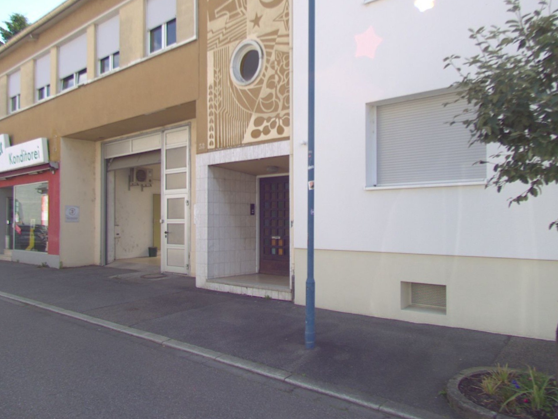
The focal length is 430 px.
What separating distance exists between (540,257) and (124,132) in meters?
11.0

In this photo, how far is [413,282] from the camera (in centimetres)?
643

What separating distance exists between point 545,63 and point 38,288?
10.3 meters

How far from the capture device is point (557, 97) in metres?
3.01

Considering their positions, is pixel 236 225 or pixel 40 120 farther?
pixel 40 120

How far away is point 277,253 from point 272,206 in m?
1.36

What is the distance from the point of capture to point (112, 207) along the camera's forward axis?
46.1 ft

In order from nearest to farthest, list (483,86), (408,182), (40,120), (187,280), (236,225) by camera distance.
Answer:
(483,86)
(408,182)
(236,225)
(187,280)
(40,120)

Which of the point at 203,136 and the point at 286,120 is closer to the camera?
the point at 286,120

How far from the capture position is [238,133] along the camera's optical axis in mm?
8495

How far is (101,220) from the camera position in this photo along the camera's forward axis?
543 inches

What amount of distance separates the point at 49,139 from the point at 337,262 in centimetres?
1109

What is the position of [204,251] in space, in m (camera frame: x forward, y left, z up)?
(9.03, 1.57, -0.85)

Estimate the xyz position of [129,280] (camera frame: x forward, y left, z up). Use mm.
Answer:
(10596, 3667, -1692)

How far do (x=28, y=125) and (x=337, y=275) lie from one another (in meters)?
12.9

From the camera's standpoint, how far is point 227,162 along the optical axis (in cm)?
863

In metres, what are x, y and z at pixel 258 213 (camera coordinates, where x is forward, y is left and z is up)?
(9.99, 0.47, -0.09)

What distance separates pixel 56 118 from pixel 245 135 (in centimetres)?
810

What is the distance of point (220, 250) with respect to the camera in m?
9.16

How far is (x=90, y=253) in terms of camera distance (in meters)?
13.9

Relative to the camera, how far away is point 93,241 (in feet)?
45.8

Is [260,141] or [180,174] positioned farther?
[180,174]

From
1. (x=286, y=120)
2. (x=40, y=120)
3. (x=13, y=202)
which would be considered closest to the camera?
(x=286, y=120)
